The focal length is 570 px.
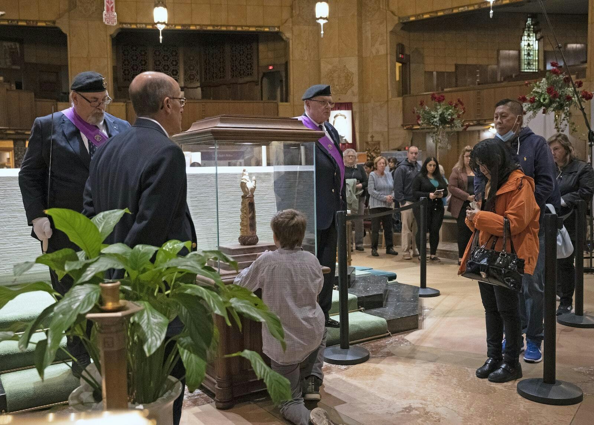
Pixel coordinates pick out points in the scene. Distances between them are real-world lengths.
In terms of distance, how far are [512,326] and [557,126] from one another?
6.18 metres

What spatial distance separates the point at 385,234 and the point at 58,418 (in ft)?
26.2

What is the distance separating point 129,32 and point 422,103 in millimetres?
9090

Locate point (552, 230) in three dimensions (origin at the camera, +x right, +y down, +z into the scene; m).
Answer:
(1.41, 0.10, 3.13)

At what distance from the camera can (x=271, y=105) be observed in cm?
1516

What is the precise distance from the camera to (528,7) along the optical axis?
51.9 feet

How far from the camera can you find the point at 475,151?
10.8 ft

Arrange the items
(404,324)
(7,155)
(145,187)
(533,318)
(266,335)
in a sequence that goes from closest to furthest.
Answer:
(145,187) < (266,335) < (533,318) < (404,324) < (7,155)

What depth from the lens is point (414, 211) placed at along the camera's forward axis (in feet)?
25.7

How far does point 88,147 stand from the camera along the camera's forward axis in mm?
3000

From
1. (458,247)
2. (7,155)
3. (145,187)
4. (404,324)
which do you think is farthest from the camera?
(7,155)

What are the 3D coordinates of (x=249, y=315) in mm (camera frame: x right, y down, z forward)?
(-110, 241, 1325)

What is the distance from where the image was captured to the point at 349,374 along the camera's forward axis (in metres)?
3.64

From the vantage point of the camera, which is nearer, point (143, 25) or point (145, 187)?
point (145, 187)

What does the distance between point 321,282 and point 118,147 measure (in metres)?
1.34

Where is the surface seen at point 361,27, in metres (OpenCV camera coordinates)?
(1.72, -4.91, 15.12)

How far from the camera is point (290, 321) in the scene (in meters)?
2.87

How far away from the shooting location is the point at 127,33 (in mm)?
16156

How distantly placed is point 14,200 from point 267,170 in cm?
197

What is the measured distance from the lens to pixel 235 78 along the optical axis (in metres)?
17.3

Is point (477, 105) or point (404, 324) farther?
point (477, 105)

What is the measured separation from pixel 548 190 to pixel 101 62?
12.9m

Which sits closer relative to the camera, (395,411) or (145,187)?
(145,187)
